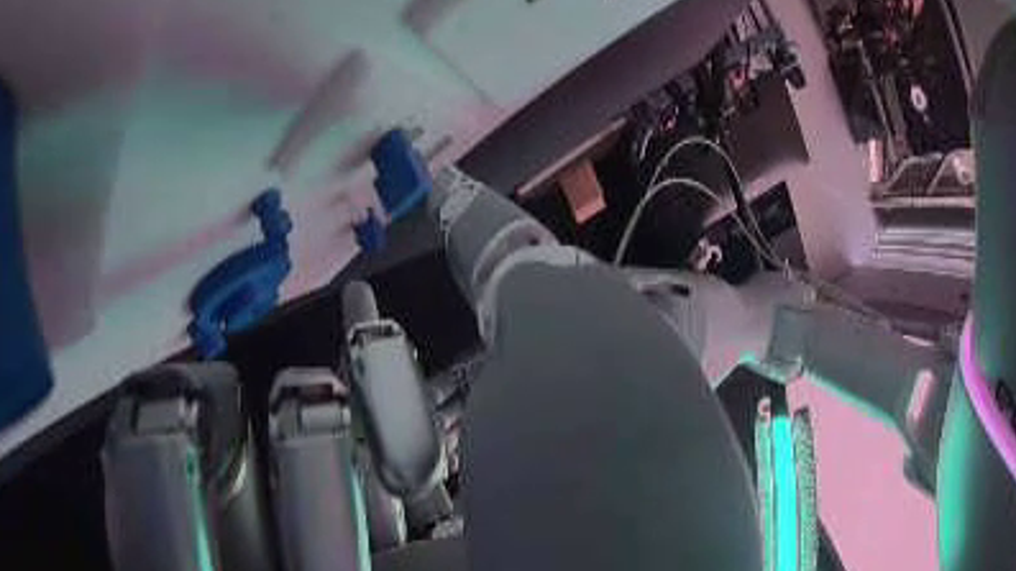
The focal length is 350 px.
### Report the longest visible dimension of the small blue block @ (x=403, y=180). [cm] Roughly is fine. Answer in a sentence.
The actual length of the small blue block @ (x=403, y=180) is close to 3 cm.

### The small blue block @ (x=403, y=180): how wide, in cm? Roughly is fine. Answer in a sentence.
To fit around the small blue block @ (x=403, y=180), the fingers should spread 2 cm.

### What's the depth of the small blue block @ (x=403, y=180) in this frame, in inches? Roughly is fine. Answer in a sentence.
Measured from the camera, the small blue block @ (x=403, y=180) is 5 in away.

